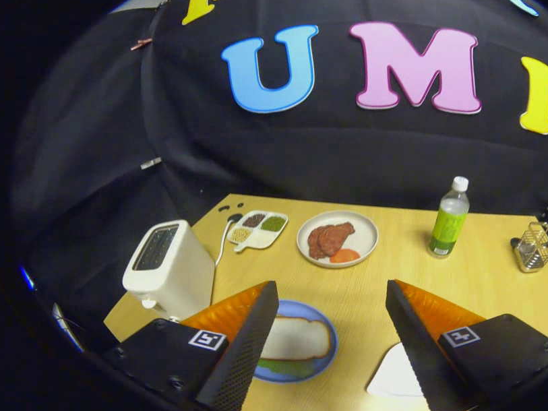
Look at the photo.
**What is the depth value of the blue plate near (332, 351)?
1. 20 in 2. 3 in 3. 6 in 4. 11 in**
4

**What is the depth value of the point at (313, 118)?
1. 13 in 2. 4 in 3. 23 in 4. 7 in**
3

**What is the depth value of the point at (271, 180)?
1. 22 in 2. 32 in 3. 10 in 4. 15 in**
2

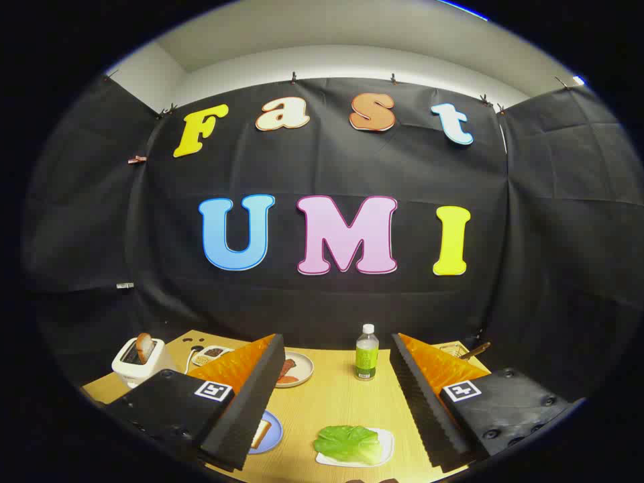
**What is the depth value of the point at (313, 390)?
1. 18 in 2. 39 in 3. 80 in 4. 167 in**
1

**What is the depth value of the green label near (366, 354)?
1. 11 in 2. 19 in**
2

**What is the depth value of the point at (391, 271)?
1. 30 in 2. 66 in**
1

